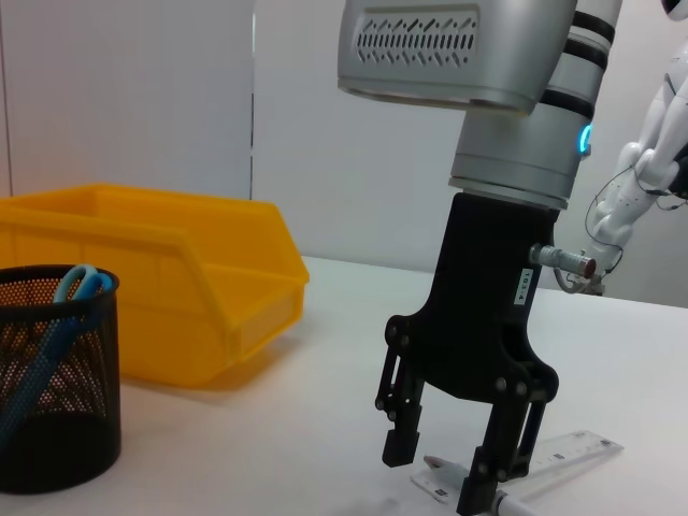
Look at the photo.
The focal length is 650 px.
[request] Estimate depth: point (x=201, y=273). [cm] Number only.
[reply] 43.3
[request] Estimate depth: the pen holder seen at (x=48, y=392). [cm] Number only.
[reply] 34.1
[request] Estimate depth: point (x=639, y=384). [cm] Number only.
[reply] 52.9
[request] Estimate depth: point (x=402, y=396). [cm] Number only.
[reply] 33.1
[request] Estimate depth: point (x=612, y=355). [cm] Number only.
[reply] 58.6
[request] Estimate depth: point (x=673, y=274). [cm] Number only.
[reply] 232.2
[request] Of the two, point (x=144, y=90) and point (x=221, y=195), which is closest to the camera?
[reply] point (x=144, y=90)
[request] what is distance between point (x=201, y=273) and the pen holder seen at (x=48, y=392)
[cm] Number only.
[reply] 12.5
